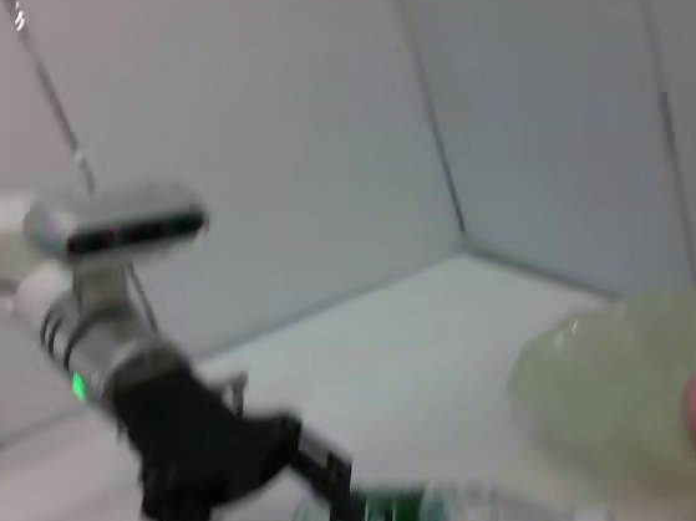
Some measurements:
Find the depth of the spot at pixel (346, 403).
approx. 26.6 inches
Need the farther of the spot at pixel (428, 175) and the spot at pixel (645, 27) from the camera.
the spot at pixel (428, 175)
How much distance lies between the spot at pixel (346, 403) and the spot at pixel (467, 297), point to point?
approx. 8.7 inches
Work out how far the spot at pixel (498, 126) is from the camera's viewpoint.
approx. 30.7 inches
